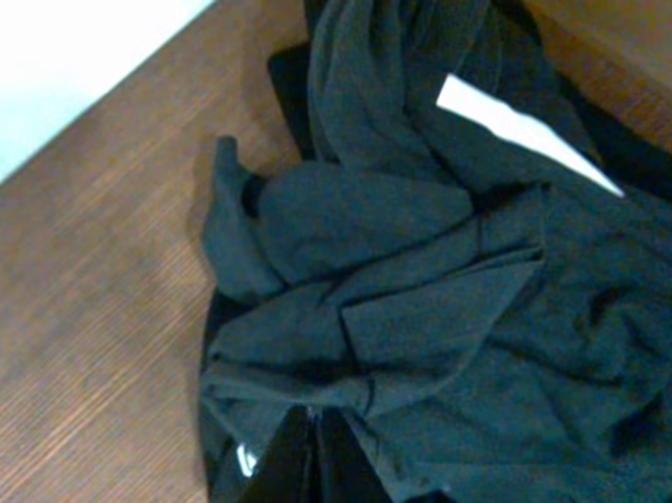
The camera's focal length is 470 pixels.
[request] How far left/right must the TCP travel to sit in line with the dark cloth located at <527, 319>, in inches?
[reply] Right: 3.3 in.
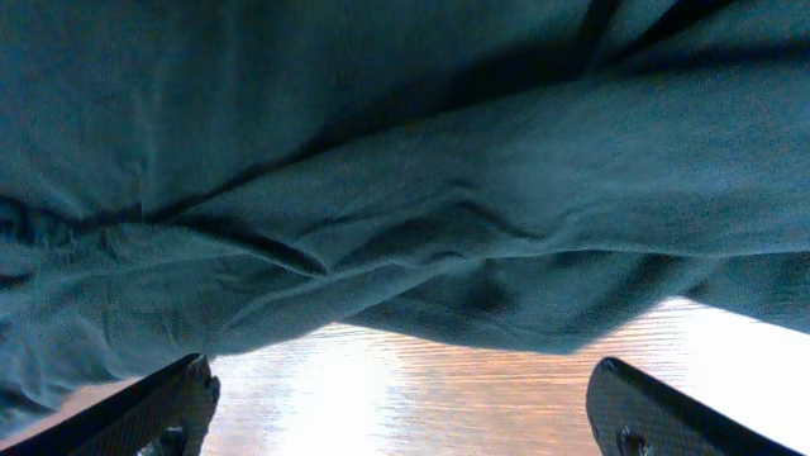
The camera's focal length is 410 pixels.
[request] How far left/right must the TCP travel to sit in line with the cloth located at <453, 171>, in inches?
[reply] Right: 0.8 in.
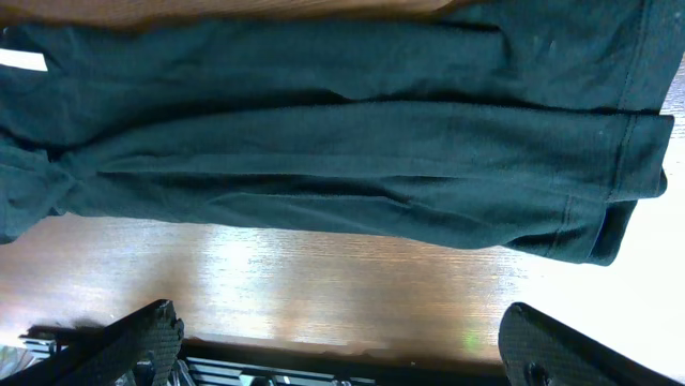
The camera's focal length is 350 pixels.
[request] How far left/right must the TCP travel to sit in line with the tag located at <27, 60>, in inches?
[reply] Left: 10.9 in.
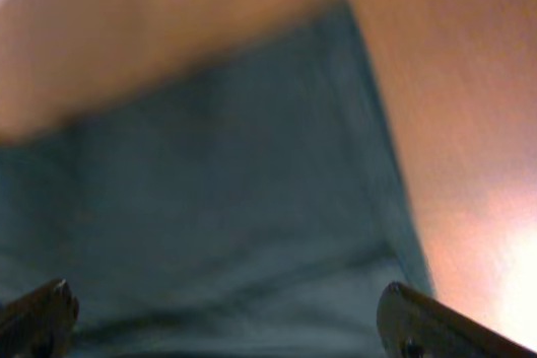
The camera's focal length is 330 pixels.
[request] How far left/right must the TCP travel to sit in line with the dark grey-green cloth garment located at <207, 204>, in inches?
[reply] Left: 0.8 in.
